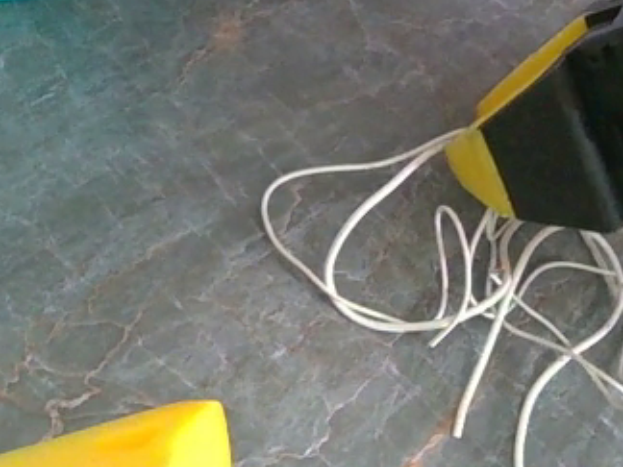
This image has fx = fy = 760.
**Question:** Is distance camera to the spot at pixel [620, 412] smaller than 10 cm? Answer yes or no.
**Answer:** no

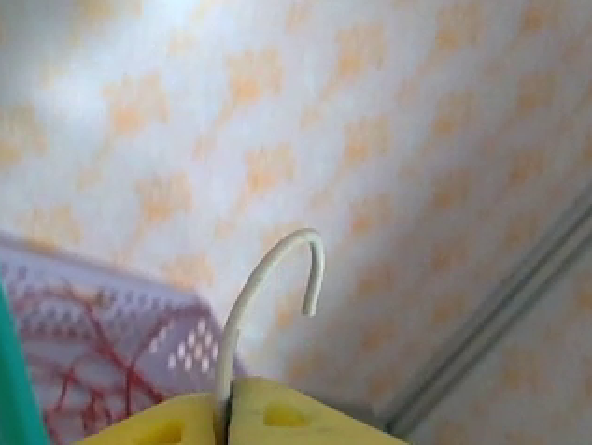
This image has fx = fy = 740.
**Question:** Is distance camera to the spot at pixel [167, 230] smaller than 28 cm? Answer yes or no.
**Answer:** no

